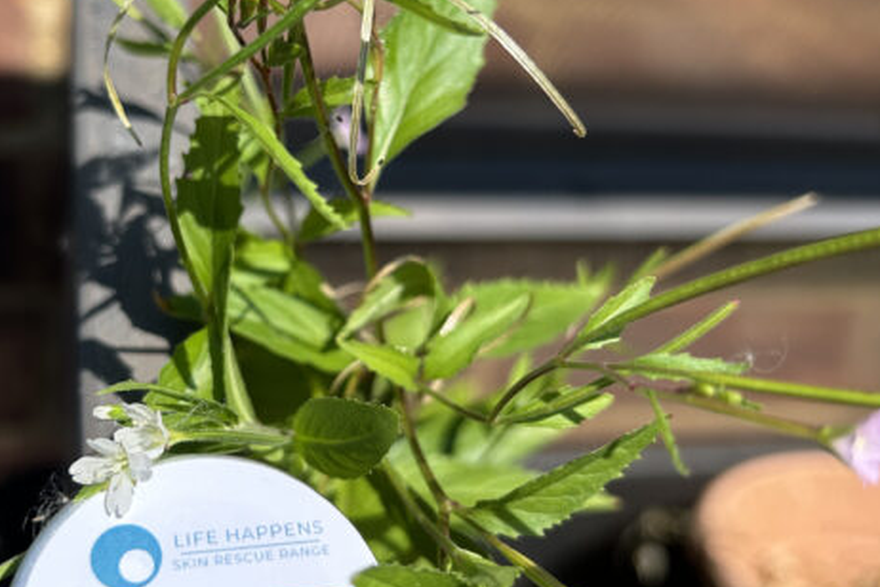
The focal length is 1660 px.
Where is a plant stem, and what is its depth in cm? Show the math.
Position in the image: (336, 157)
Edge pixels: (296, 31), (376, 275)
Size in the image = sqrt((376 - 296)^2 + (275 - 31)^2) = 257 px
Physical size ≈ 2.7 cm
Distance from the camera = focal length * physical size / size in the image = 1660 * 2.7 / 257 = 17.4 cm
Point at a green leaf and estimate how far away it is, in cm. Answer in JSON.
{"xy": [435, 50], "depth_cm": 19.4}
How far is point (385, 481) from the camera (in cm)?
19.1
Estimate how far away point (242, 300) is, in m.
0.194
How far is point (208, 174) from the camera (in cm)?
18.0
